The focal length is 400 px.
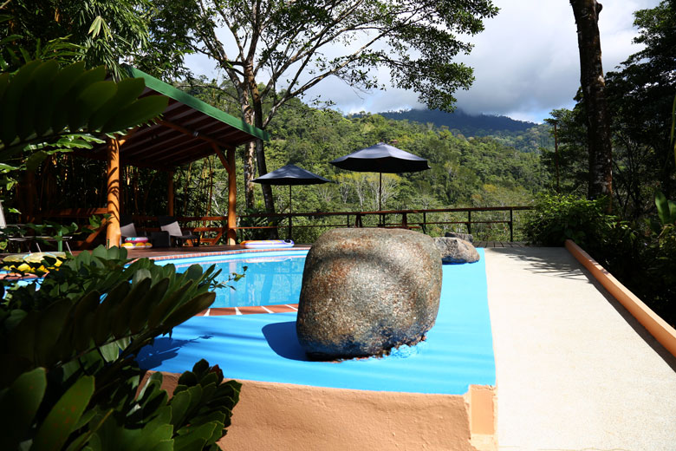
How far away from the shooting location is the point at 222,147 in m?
9.12

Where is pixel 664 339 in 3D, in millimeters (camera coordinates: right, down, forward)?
(2299, 803, 2850)

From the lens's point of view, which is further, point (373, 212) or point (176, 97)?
point (373, 212)

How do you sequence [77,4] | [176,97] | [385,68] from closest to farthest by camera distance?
[77,4] → [176,97] → [385,68]

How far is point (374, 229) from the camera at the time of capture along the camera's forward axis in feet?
8.31

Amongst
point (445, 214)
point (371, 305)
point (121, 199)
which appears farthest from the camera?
point (445, 214)

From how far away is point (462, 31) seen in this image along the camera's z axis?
11797mm

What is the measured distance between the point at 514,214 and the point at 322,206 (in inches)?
908

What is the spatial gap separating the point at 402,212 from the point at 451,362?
21.1 feet

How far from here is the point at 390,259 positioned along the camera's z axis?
2.25 m

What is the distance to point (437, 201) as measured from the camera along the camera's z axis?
3644 centimetres

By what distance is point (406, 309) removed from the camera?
222 cm

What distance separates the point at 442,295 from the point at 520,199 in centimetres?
3755

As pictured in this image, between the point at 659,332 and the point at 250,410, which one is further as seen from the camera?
the point at 659,332

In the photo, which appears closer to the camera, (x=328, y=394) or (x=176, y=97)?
(x=328, y=394)

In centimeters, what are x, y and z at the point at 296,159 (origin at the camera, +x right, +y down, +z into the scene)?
(-313, -504, 3077)

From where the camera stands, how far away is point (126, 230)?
8102 mm

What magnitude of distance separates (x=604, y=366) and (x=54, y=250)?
687 centimetres

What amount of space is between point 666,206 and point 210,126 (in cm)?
717

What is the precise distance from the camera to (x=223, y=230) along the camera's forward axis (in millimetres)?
9508

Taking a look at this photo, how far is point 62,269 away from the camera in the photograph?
1229 mm

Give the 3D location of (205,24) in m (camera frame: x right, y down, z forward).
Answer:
(-3.90, -5.92, 11.94)

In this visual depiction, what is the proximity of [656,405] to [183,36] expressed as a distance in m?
13.1
